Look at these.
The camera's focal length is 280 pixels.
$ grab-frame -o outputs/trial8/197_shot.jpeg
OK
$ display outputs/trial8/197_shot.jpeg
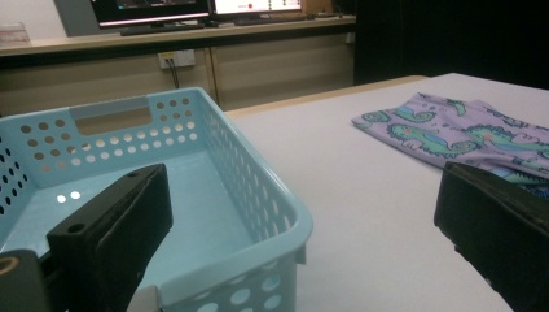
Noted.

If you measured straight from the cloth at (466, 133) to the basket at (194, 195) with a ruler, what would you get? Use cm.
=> 33.8
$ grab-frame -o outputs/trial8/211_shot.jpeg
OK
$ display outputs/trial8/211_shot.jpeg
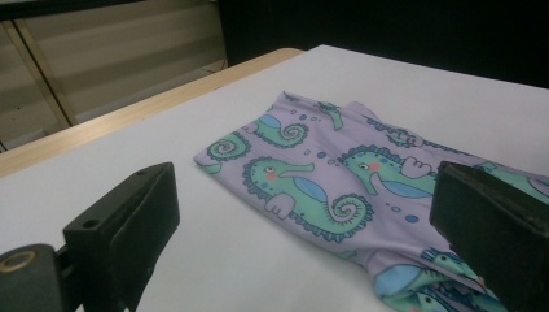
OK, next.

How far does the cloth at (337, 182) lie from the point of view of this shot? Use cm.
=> 22.8
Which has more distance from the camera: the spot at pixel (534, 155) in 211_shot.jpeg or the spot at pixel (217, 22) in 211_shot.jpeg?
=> spot at pixel (217, 22) in 211_shot.jpeg
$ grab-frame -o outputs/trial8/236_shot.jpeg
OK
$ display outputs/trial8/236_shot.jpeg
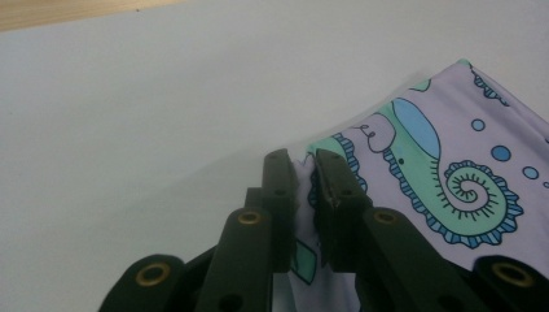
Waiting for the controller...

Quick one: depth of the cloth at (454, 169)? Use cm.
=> 11.2
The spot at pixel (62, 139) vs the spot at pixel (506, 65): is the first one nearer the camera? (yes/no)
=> Yes.
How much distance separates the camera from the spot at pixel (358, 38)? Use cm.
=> 18.1
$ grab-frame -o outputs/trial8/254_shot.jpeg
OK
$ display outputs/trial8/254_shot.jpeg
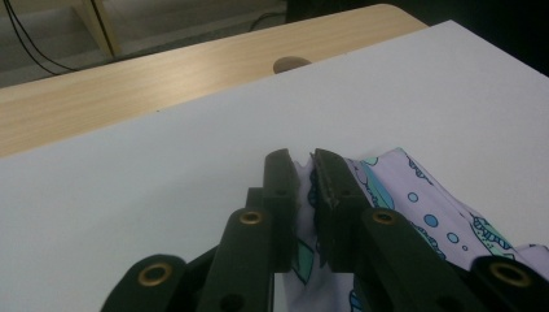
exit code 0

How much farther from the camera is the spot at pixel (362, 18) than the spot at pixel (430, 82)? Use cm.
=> 11.0
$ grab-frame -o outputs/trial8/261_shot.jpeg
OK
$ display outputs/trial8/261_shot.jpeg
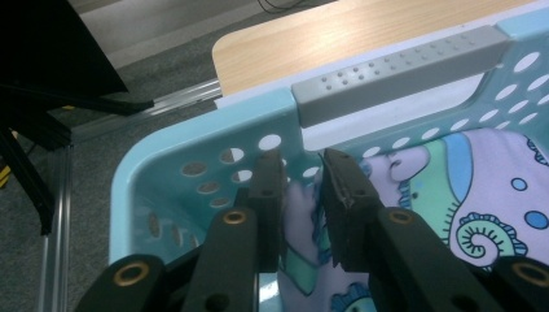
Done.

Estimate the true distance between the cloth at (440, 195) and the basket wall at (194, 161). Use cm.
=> 9.7
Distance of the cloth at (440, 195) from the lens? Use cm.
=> 11.1
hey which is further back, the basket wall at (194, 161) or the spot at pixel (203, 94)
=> spot at pixel (203, 94)
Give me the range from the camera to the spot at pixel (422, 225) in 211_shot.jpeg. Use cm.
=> 18.4
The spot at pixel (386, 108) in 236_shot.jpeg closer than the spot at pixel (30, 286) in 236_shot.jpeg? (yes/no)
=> No.
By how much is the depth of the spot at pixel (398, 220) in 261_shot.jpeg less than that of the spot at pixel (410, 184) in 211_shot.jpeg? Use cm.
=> 15.7
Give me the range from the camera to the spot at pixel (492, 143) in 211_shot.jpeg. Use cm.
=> 29.4
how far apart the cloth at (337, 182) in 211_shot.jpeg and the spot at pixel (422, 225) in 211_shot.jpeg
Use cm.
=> 6.8
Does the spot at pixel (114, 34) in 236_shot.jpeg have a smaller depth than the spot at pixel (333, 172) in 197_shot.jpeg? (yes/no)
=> Yes.
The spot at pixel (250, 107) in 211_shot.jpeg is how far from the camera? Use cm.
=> 37.4
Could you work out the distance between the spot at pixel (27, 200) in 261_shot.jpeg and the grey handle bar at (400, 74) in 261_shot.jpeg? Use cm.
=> 125.0
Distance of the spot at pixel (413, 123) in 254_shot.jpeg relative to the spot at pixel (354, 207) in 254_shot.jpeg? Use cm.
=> 19.7
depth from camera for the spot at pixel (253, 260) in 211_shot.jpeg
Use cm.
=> 19.3
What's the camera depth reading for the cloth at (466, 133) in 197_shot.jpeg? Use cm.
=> 35.1
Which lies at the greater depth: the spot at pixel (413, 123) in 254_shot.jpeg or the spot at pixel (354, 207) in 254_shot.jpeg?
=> spot at pixel (413, 123) in 254_shot.jpeg
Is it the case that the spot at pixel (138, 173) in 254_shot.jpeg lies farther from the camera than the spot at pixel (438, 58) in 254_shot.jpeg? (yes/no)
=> No.
